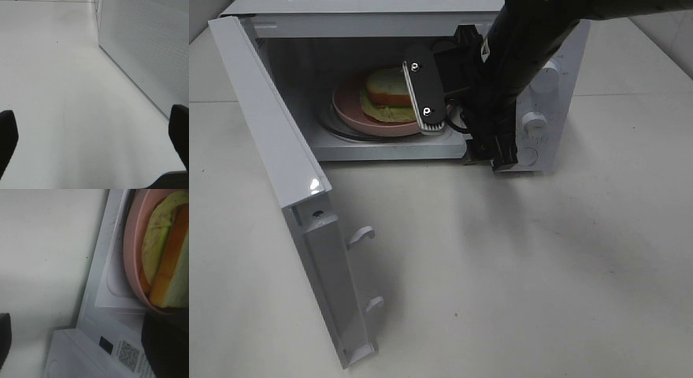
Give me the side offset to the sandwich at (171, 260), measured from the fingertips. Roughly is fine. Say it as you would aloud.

right: one hundred fifteen millimetres

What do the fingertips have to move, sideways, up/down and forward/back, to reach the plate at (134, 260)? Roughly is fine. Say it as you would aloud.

right: sixty-five millimetres; up: eleven millimetres; forward: one hundred six millimetres

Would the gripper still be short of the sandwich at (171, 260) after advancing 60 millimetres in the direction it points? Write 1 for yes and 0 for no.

1

